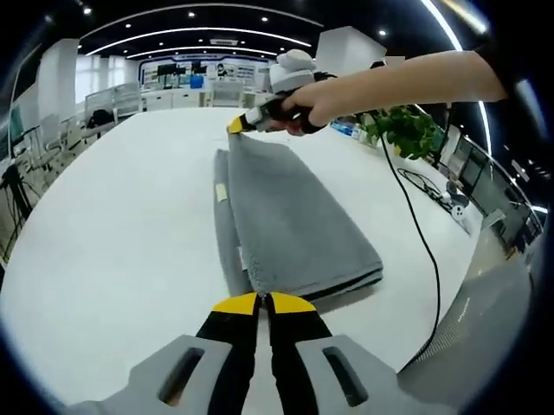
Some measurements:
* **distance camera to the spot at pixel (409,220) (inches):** 12.9
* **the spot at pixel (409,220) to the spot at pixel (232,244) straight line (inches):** 14.7
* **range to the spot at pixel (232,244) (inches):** 7.9
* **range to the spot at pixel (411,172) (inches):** 26.2
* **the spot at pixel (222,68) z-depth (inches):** 190.2
